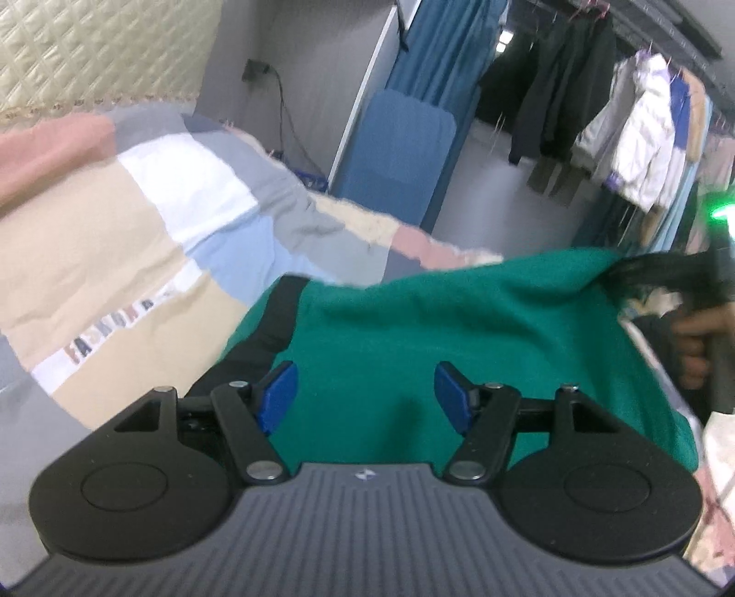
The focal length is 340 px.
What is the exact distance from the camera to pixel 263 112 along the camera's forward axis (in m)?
1.503

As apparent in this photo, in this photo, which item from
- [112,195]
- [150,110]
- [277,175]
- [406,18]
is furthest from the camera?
[406,18]

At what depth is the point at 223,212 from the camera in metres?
0.493

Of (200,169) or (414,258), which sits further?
(414,258)

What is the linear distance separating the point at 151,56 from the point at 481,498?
1067 millimetres

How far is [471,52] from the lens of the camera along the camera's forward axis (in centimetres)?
195.6

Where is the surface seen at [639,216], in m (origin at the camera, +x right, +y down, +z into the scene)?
(1.549, -0.408, 1.430)

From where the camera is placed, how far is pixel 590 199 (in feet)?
7.416

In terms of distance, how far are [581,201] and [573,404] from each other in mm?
2892

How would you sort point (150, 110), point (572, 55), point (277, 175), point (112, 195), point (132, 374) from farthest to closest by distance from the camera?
point (572, 55) > point (277, 175) > point (150, 110) > point (112, 195) > point (132, 374)

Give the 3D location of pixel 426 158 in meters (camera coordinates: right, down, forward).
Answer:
(0.289, -0.594, 1.467)

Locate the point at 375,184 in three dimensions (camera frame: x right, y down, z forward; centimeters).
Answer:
(5.3, -48.6, 154.5)

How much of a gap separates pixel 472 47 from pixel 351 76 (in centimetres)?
127.6

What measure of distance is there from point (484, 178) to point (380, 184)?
4.238ft

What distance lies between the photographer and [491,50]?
1870 millimetres

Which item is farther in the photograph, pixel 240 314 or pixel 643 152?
pixel 643 152

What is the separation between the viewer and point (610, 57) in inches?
36.76

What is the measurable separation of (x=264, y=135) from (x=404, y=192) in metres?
0.763

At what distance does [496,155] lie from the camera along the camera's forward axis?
2.335 m

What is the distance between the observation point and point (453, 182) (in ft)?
8.196

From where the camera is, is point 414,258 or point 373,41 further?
point 373,41

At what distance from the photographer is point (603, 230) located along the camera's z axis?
76.61 inches

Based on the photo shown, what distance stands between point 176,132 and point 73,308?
400 mm
